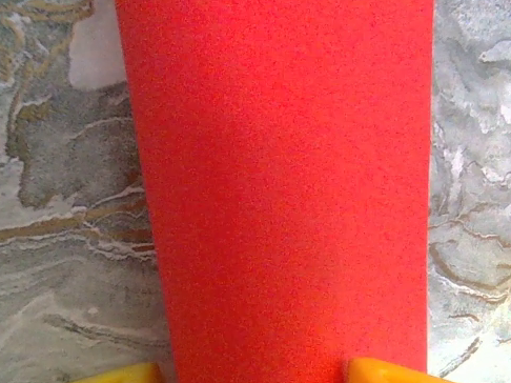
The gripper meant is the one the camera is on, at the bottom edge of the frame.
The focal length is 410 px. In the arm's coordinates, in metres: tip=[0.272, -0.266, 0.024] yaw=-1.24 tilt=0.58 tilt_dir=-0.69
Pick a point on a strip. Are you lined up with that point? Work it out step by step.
Strip: pixel (281, 184)
Where the gripper would land: (249, 382)
Offset right in the picture ~ 0.005 m
Offset up in the picture ~ 0.044 m
Picture right, in the arm's axes = (cos(yaw), sin(yaw)) = (cos(-1.24), sin(-1.24)) = (0.325, -0.946)
Picture up, in the arm's axes = (-sin(yaw), cos(yaw)) = (0.946, 0.325)
Move = offset right * picture right + offset up * picture up = 0.005 * (0.325, -0.946) + 0.044 * (0.946, 0.325) = (0.043, 0.010) m
New position = tip + move = (0.272, -0.266) + (0.043, 0.010) = (0.315, -0.256) m
Distance to move = sqrt(0.043**2 + 0.010**2) = 0.044 m
Lined up (within 0.02 m)? 0.044 >= 0.02, so no
